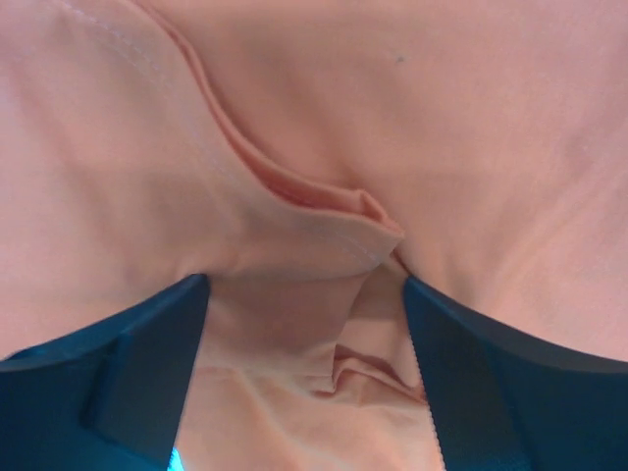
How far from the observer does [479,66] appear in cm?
12.0

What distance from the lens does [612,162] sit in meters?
0.127

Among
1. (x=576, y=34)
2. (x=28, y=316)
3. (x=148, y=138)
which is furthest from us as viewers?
(x=28, y=316)

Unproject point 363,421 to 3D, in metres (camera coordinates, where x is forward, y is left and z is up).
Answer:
(0.182, -0.027, -0.087)

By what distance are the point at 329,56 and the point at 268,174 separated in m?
0.043

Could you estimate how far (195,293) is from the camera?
5.42 inches

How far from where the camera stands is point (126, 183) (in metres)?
0.147

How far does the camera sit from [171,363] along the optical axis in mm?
115

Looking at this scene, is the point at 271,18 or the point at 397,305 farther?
the point at 397,305

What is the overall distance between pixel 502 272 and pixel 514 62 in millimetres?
74

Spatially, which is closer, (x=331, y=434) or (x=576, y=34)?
(x=576, y=34)

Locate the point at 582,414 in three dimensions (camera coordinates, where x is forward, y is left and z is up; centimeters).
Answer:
(5.4, -3.9, -2.5)

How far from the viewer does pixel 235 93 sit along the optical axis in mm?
131

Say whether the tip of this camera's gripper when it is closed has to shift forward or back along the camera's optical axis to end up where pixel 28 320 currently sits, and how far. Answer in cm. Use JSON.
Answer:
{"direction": "forward", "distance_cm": 3.1}

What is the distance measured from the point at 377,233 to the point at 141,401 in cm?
8.7

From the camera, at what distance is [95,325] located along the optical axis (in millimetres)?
94

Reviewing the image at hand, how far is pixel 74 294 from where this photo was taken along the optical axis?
0.564ft

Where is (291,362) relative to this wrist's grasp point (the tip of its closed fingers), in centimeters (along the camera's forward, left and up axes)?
(0.2, 0.4, -3.1)

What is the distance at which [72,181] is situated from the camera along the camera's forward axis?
0.492 ft

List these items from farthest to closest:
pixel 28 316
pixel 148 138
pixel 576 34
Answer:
1. pixel 28 316
2. pixel 148 138
3. pixel 576 34

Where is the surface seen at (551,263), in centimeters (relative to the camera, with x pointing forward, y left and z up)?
(14.3, -9.2, -0.9)

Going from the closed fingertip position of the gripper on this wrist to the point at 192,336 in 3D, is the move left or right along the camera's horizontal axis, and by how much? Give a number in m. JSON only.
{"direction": "left", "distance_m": 0.039}

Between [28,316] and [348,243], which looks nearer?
[348,243]

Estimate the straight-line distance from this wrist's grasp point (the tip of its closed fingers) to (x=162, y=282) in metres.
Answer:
0.059

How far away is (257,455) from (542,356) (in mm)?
169

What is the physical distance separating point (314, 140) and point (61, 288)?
13.2cm

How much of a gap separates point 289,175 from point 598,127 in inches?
3.99
